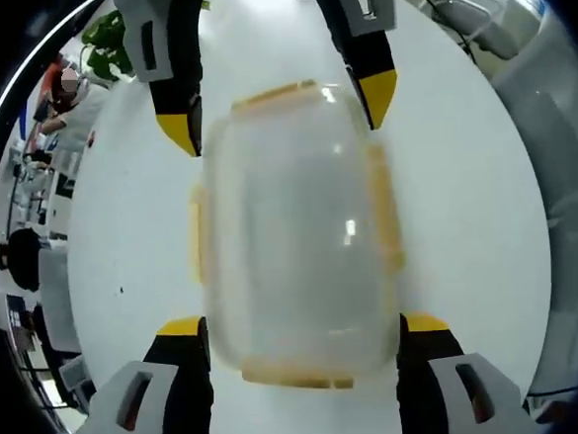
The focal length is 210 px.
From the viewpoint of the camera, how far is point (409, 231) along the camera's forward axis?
14.6cm

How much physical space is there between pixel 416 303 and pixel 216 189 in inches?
8.48

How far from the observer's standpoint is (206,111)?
245 millimetres

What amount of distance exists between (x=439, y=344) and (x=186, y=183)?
267mm

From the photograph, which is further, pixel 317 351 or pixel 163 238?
pixel 163 238

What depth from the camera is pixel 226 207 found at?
0.663ft

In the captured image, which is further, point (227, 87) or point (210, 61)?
point (210, 61)

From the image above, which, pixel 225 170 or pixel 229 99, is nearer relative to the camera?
pixel 225 170

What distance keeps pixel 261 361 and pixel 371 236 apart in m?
0.152

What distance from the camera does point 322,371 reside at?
0.474ft

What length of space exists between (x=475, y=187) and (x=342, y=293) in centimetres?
15.3

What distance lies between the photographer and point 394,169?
0.519ft

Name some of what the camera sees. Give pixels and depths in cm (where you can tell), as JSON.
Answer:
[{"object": "white table", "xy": [475, 210], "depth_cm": 12.8}, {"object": "clear container", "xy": [297, 229]}]

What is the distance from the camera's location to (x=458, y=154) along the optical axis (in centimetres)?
14.0

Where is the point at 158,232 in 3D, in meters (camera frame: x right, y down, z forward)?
(-0.168, 0.019, 0.232)

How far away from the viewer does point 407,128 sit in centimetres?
16.0

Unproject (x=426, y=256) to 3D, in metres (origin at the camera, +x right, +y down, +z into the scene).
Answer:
(0.108, 0.031, 0.138)

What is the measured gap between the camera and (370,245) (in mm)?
155
